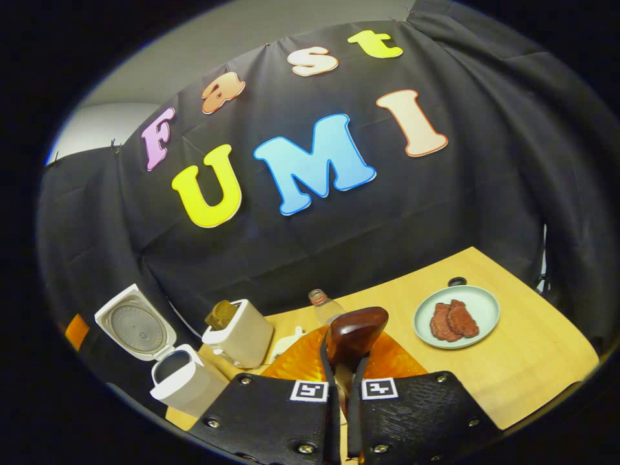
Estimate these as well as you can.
As far as I can tell, the wooden spoon at <351, 332> is 8.2 centimetres from the camera.
Between the surface at <202, 103> and the surface at <493, 144>, the one that comes first in depth is the surface at <493, 144>.
The photo places the surface at <422, 308> at a depth of 42.2 centimetres.
The vector from the wooden spoon at <351, 332> to the surface at <425, 335> has a length of 40.3 centimetres.
The camera is separated from the surface at <289, 298> by 81.0 centimetres.
The estimated depth of the surface at <482, 274> from the camera is 41.6 centimetres.
Straight-line distance, the surface at <493, 144> to the surface at <202, 103>: 124.9 centimetres.
